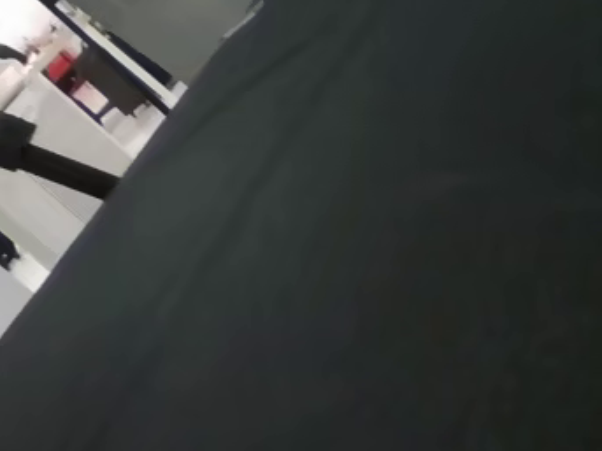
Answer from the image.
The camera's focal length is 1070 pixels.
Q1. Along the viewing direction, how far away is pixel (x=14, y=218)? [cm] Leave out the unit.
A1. 308.2

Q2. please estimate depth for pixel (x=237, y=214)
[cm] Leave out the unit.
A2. 41.9

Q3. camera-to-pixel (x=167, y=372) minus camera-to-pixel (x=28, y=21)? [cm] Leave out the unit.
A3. -678.9

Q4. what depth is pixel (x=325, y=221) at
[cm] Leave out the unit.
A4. 33.4

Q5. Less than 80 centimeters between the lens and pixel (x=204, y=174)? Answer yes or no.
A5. yes

